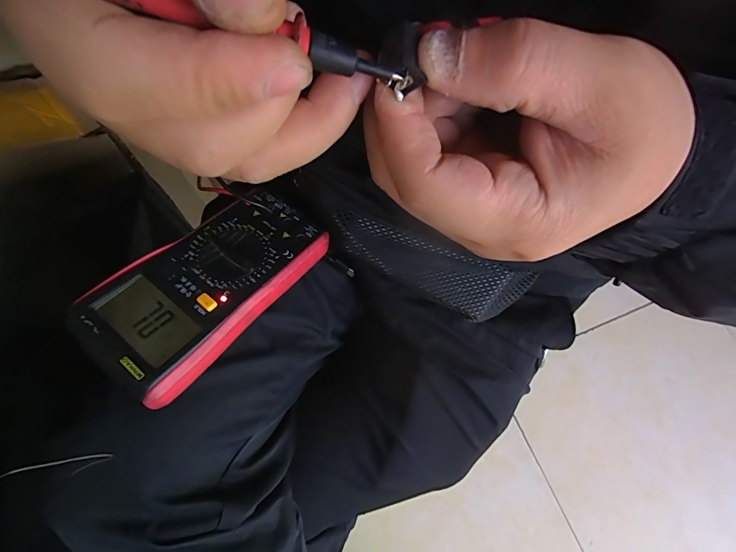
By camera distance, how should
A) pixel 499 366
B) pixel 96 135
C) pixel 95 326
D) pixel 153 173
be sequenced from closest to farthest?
1. pixel 95 326
2. pixel 499 366
3. pixel 96 135
4. pixel 153 173

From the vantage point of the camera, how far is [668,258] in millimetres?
154

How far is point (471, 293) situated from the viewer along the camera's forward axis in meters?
0.285

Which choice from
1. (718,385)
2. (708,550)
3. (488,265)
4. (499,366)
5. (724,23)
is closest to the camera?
(724,23)

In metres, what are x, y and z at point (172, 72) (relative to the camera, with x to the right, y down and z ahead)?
(-0.042, -0.043, 0.080)

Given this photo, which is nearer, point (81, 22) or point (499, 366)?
point (81, 22)

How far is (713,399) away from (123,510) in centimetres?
109.1

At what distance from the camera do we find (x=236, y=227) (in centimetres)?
28.4

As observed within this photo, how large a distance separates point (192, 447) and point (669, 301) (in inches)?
10.90

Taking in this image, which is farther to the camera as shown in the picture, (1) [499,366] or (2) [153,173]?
(2) [153,173]

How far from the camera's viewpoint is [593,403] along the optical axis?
83.4cm

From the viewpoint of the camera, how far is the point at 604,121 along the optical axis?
105 mm

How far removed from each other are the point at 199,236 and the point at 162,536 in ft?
0.633

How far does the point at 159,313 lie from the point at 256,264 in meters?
0.069

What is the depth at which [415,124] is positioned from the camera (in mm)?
112

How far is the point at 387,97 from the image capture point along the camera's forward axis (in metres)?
0.112

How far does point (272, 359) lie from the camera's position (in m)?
0.281

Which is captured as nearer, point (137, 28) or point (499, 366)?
point (137, 28)

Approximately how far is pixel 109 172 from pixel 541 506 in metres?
0.948

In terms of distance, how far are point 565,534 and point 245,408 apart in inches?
30.08

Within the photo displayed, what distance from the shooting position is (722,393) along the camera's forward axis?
2.716 feet

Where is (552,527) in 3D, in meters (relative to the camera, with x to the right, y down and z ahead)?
(0.357, 0.488, 0.729)

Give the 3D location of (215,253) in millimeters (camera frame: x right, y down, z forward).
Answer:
(-110, -17, 270)
